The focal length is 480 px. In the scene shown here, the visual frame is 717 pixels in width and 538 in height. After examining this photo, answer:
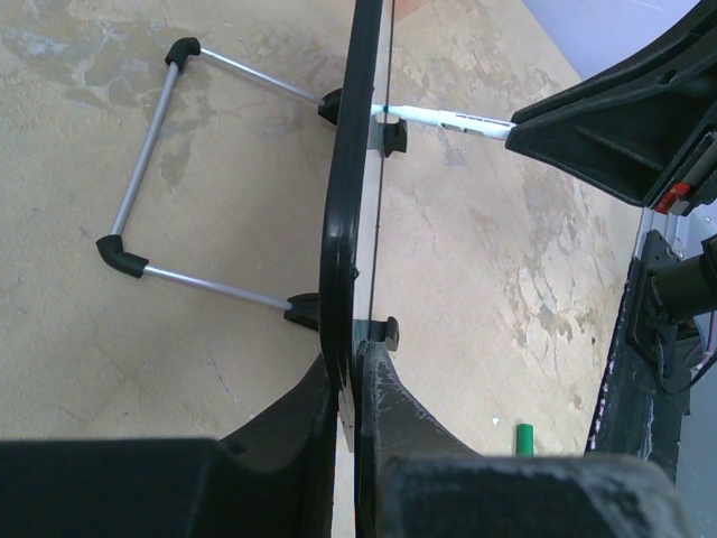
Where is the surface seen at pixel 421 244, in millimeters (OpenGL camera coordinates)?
(49, 18, -368)

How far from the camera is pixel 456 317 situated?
1.187ft

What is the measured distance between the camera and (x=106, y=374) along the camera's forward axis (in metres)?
0.227

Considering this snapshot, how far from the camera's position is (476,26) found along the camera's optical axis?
0.539 m

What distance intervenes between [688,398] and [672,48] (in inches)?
16.97

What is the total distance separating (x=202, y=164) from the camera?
11.45 inches

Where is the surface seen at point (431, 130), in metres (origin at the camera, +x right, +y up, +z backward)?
(0.066, 0.122, -0.425)

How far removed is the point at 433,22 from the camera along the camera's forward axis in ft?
1.605

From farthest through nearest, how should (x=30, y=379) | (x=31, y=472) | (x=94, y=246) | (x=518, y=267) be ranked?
(x=518, y=267) → (x=94, y=246) → (x=30, y=379) → (x=31, y=472)

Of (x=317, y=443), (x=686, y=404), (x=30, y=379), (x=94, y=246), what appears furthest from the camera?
(x=686, y=404)

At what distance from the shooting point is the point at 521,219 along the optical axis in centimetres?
45.6

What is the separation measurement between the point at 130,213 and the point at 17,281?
0.199 ft

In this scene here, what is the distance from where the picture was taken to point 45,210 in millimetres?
237

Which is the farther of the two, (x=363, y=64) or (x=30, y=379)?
(x=30, y=379)

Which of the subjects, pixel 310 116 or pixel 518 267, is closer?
pixel 310 116

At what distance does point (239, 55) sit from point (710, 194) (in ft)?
0.976

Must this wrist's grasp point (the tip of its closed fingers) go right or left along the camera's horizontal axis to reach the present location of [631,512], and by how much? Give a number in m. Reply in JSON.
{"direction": "right", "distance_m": 0.018}

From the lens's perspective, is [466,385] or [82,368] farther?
[466,385]

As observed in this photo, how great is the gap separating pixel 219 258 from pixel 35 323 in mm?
91

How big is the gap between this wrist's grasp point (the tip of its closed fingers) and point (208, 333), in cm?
13.6

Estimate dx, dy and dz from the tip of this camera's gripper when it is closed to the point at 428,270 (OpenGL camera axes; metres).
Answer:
(0.053, 0.025, -0.215)

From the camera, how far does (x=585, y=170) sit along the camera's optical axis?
0.252 meters

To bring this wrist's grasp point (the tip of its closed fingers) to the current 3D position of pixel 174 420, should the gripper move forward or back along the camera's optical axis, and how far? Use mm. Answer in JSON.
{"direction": "forward", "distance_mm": 86}

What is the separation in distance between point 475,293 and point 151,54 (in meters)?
0.279

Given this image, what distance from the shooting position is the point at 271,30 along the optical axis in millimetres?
361

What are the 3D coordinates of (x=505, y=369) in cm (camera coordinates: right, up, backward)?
(11.6, -7.9, -37.2)

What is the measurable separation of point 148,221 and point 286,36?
0.629ft
